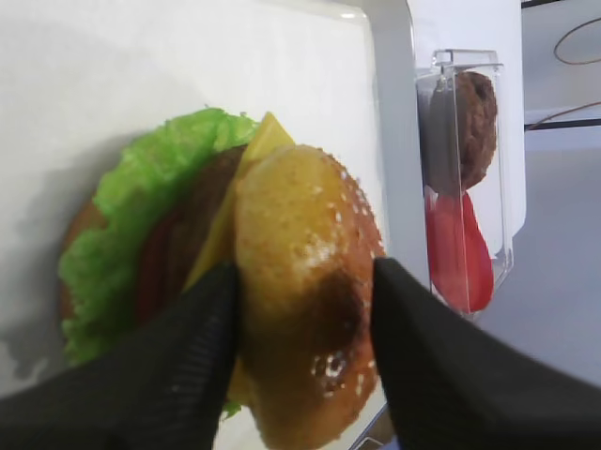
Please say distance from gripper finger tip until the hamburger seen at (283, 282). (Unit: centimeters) 2
